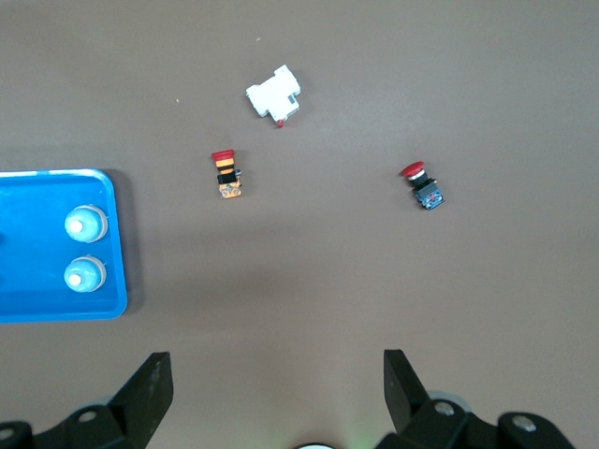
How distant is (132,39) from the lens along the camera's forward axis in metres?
0.59

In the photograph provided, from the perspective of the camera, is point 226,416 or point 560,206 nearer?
point 560,206

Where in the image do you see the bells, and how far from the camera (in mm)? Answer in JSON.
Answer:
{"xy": [84, 223], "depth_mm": 595}

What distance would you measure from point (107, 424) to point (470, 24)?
2.273 ft

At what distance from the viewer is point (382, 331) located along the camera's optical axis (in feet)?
2.19

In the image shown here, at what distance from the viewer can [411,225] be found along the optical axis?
634 millimetres

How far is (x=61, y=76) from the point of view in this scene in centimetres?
59.9

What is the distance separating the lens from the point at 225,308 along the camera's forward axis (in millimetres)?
663

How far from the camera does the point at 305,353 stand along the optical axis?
0.68 meters

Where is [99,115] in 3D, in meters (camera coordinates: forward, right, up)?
(0.609, -0.342, 0.187)

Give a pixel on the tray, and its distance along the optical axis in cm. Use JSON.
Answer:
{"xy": [56, 175], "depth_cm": 59.8}

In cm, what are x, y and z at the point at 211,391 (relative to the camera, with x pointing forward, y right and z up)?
(69.1, -17.2, -31.8)

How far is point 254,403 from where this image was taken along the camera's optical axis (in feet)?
2.28

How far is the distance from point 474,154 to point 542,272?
0.25 meters

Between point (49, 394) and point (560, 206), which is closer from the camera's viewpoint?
point (560, 206)

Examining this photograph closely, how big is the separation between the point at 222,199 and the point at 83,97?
28.7 cm

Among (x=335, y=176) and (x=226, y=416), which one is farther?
(x=226, y=416)

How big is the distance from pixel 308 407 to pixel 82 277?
1.555 ft

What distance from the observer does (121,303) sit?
0.64 m
